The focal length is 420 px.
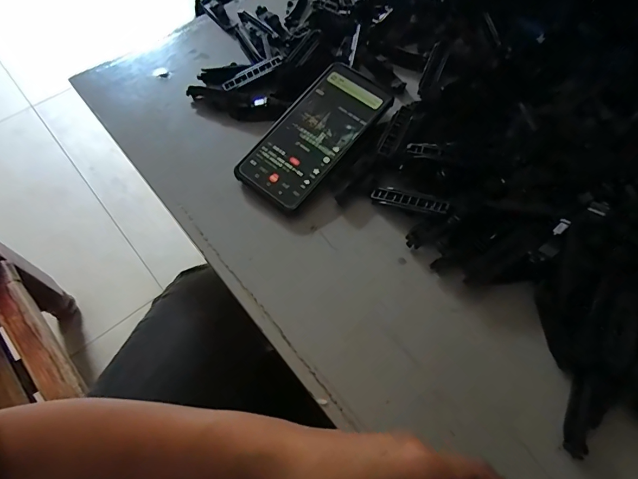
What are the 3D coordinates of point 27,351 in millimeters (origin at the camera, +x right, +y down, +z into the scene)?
(-421, 162, 604)

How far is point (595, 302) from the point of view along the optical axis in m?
0.318

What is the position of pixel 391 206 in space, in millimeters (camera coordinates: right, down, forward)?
(69, -31, 396)

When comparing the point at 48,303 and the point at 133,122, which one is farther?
the point at 48,303

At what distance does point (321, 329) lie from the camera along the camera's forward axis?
35.1 cm

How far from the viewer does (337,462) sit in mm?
223

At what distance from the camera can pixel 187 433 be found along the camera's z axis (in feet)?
0.818

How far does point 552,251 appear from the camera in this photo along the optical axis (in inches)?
13.25

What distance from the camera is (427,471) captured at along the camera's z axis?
0.225m

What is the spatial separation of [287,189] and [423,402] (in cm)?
22.2

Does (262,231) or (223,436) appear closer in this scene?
(223,436)

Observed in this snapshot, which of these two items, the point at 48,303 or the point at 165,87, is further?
the point at 48,303

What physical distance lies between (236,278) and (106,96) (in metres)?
0.302

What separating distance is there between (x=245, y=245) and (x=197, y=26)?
13.54 inches

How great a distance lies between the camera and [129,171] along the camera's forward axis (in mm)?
1183

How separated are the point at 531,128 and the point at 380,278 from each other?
0.750ft

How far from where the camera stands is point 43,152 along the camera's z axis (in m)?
1.241

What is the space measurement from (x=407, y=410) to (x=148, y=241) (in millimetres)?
938

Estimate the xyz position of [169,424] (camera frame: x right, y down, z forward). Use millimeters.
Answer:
(-91, 112, 254)

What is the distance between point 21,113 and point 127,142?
3.716 feet

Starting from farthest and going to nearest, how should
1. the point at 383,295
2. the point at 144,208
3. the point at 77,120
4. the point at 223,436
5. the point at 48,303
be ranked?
the point at 77,120 → the point at 144,208 → the point at 48,303 → the point at 383,295 → the point at 223,436

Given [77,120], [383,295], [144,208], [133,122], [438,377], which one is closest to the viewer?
[438,377]

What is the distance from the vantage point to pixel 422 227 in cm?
38.0
